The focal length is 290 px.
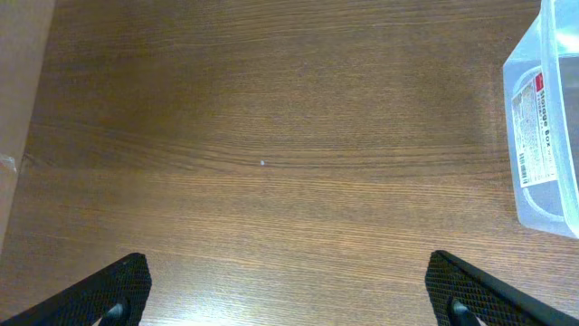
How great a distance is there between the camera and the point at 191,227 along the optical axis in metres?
0.36

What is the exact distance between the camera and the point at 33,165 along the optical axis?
1.483 ft

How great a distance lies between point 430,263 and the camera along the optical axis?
0.10m

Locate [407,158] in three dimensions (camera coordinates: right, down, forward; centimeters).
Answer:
(12.4, -0.5, 30.6)

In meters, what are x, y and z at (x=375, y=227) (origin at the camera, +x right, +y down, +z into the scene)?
(0.090, 0.066, 0.302)

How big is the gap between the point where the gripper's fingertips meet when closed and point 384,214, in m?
0.23

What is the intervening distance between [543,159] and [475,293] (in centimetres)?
19.8

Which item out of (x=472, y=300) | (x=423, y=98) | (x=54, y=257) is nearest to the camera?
(x=472, y=300)

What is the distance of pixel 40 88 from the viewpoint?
0.48 m

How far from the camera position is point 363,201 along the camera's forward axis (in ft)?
1.02

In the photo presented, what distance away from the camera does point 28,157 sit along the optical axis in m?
0.46

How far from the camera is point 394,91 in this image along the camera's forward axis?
12.67 inches

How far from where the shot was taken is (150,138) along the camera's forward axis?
40.1 centimetres

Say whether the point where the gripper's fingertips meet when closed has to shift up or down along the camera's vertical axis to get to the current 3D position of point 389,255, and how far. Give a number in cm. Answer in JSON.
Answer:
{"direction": "down", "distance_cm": 5.9}

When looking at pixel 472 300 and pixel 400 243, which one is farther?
pixel 400 243

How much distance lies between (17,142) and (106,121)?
0.531 feet

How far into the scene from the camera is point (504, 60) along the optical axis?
297 millimetres

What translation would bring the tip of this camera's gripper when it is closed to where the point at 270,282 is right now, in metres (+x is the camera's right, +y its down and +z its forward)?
(-0.018, 0.097, 0.226)

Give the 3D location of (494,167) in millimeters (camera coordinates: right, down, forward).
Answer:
(200, 5, 282)

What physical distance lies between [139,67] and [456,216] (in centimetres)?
45.2

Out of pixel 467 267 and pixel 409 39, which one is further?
pixel 409 39

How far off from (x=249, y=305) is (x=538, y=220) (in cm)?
28.2

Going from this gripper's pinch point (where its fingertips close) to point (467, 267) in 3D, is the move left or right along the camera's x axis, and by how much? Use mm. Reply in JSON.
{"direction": "right", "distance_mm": 49}

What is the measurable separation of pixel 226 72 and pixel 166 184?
166mm

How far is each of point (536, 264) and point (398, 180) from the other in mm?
138

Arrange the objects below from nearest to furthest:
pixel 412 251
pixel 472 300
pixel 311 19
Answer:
pixel 472 300 → pixel 412 251 → pixel 311 19

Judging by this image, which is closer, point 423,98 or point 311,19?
point 423,98
